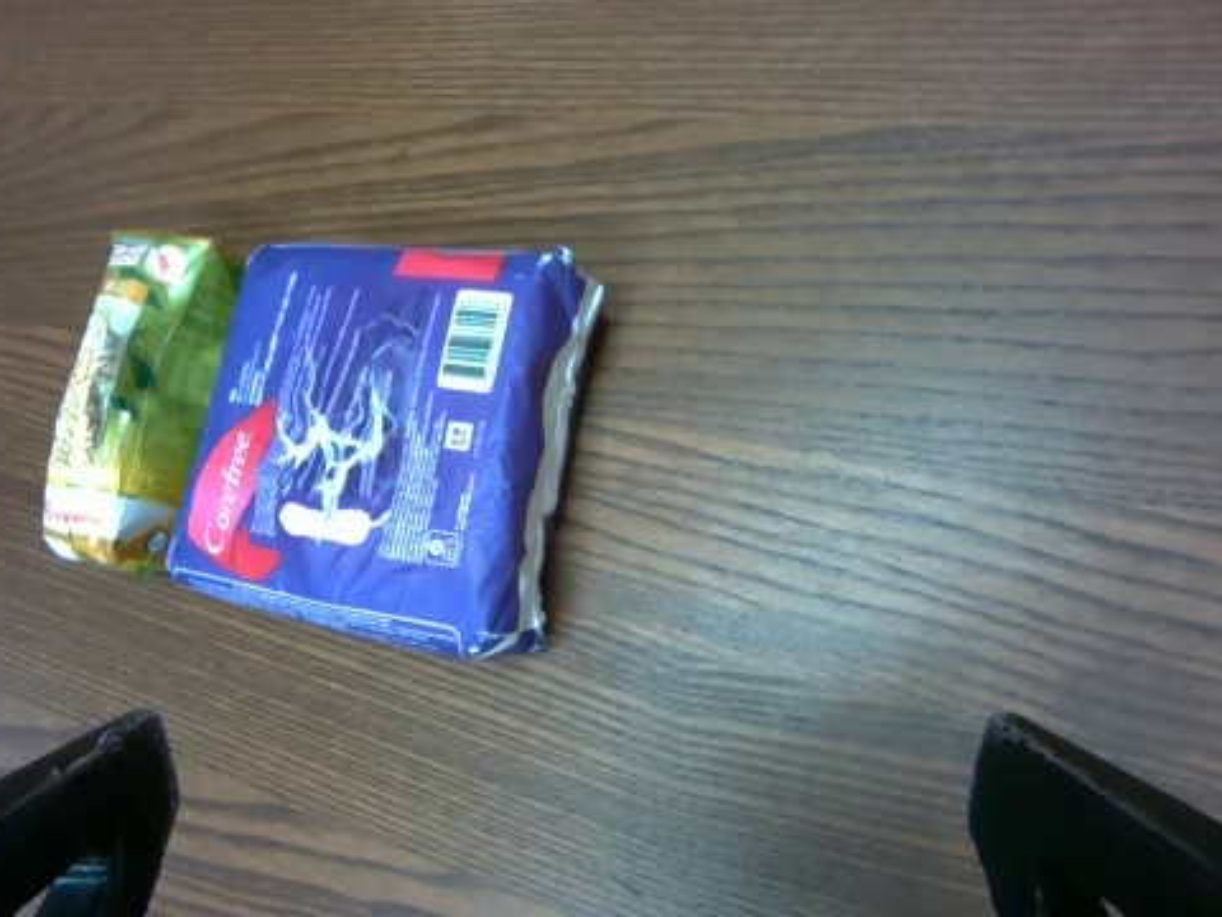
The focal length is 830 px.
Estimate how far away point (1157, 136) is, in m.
0.26
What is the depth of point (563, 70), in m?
0.34
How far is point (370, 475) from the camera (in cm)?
25.6
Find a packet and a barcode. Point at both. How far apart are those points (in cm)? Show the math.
Packet: pixel (385, 436), depth ≈ 25.7 cm
Barcode: pixel (477, 332), depth ≈ 25.8 cm
Difference in the image plane ≈ 4.3 cm
Depth difference = 25.8 - 25.7 = 0.1 cm
Distance = √(difference in the image plane² + depth difference²) = √(4.3² + 0.1²) = 4.3 cm
